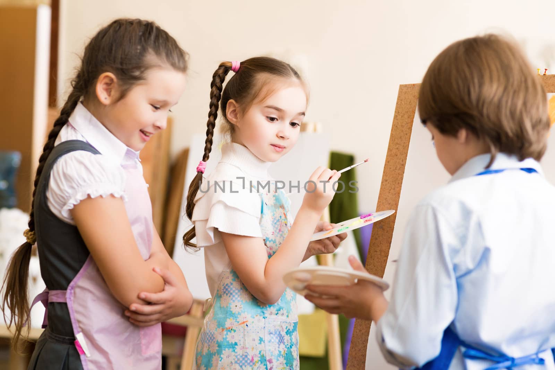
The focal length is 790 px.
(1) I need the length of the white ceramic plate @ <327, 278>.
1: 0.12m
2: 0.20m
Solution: 2
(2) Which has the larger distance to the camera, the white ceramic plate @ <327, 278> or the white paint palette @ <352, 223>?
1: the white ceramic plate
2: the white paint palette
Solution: 2
